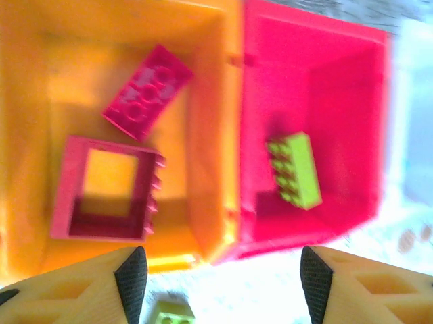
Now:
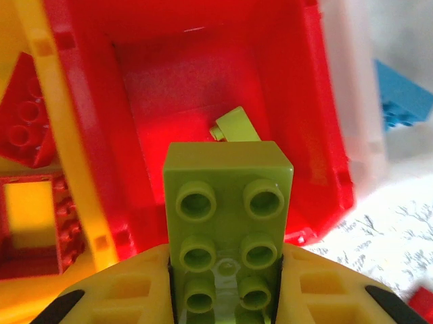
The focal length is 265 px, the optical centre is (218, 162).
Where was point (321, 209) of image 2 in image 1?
[347, 217]
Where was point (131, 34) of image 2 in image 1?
hidden
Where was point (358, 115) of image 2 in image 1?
[386, 159]
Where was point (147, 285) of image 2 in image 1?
on the gripper
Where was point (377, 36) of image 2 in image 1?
hidden
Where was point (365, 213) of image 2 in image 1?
hidden
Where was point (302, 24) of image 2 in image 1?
[372, 94]
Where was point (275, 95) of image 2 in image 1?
[322, 130]
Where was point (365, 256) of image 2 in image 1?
hidden
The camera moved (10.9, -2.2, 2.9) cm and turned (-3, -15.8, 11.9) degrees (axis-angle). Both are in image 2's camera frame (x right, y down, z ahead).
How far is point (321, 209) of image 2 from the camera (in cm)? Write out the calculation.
Match in image 1: (347, 217)
Lens distortion: small
Corrected for the turn = (347, 217) rotated by (3, 15.8, -11.9) degrees = (462, 171)
Shift in x = 462 − 321 = 141 px
Pixels from centre = 462 − 218 = 244 px
Depth = (focal length × move right − pixels from centre × move ahead) / shift = (265 × 10.9 − 244 × 2.9) / 141 = (2888.5 − 707.6) / 141 = 2180.9 / 141 = 15.5 cm
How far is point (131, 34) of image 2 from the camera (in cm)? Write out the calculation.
Match in image 1: hidden, so can't triangulate
Depth by eye ≈ 17.3 cm
